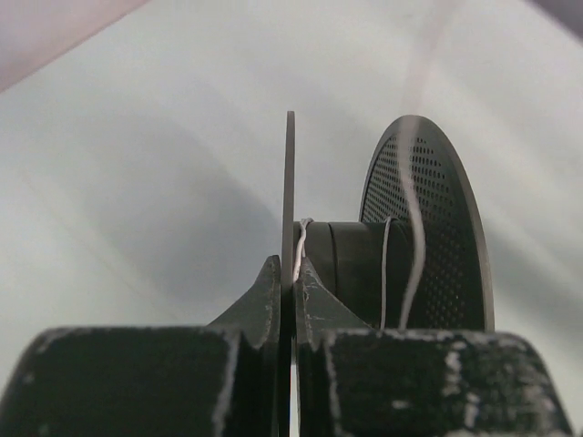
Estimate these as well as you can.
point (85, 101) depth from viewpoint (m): 0.39
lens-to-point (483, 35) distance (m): 0.49
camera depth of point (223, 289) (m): 0.36
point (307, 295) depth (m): 0.10
